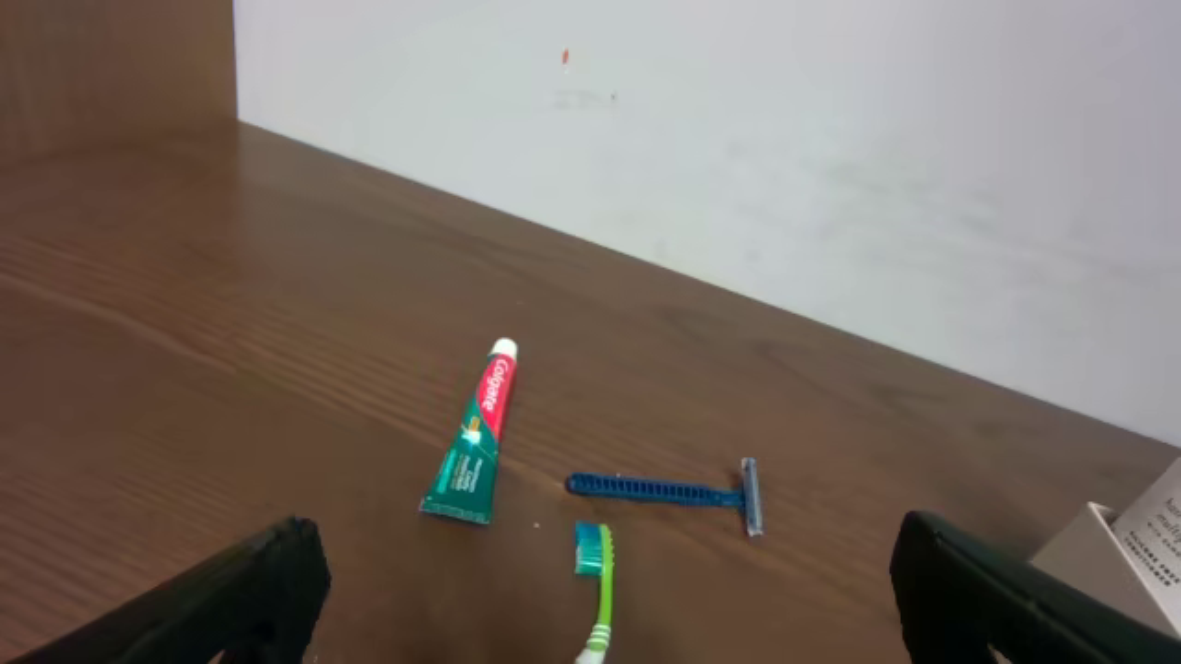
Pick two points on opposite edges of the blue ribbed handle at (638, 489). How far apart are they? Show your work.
Physical size ≈ 10.6 cm
Edge pixels: (567, 482), (743, 500)
Size in the image = √((743 - 567)² + (500 - 482)²) = 177 px
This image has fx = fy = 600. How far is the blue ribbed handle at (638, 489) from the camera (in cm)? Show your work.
Depth = focal length · physical size / size in the image = 600 · 10.6 / 177 = 35.9 cm
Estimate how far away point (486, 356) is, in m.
0.418
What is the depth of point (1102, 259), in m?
0.523
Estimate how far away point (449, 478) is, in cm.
30.2
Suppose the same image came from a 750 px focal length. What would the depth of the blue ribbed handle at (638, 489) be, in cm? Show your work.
Depth = focal length · physical size / size in the image = 750 · 10.6 / 177 = 44.9 cm
